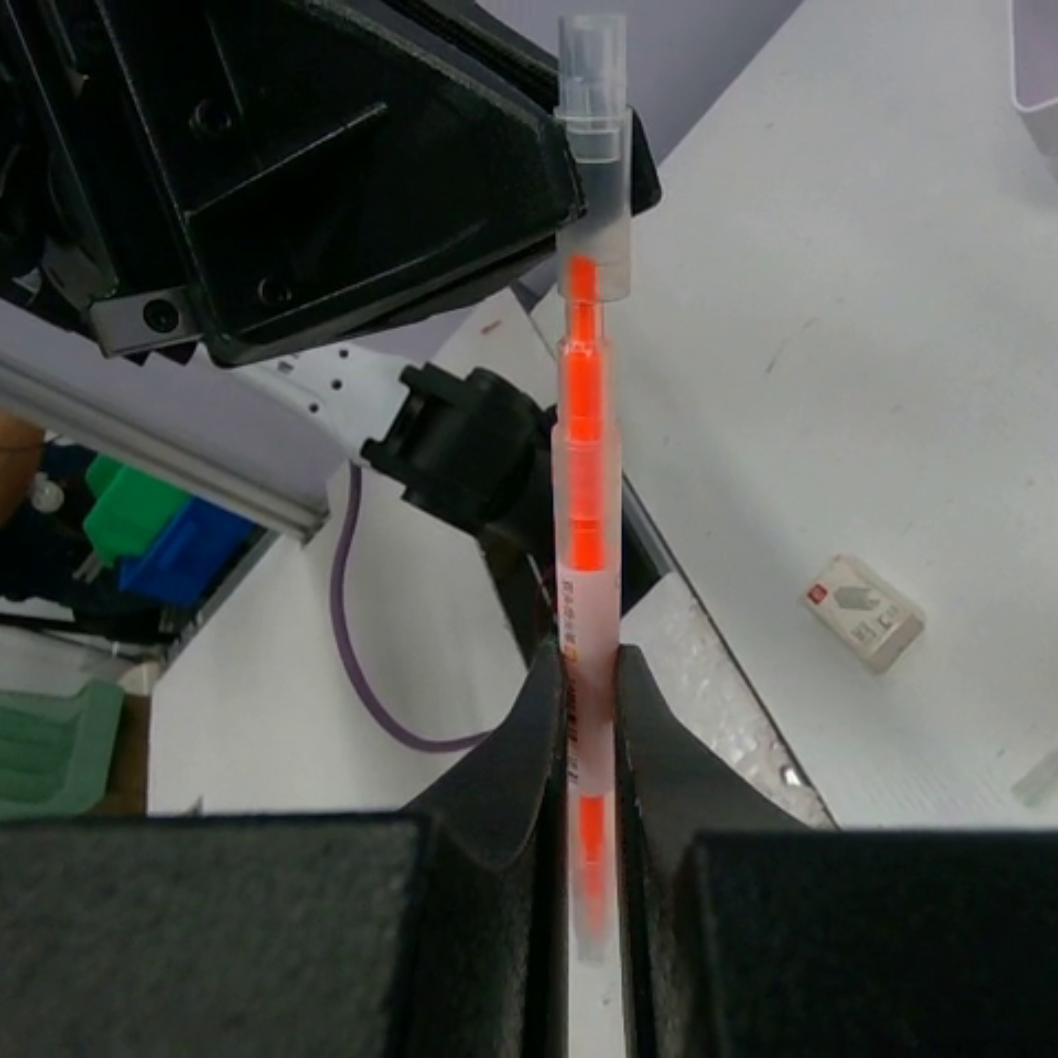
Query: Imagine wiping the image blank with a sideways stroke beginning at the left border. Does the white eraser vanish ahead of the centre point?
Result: no
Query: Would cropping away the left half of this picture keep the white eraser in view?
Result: yes
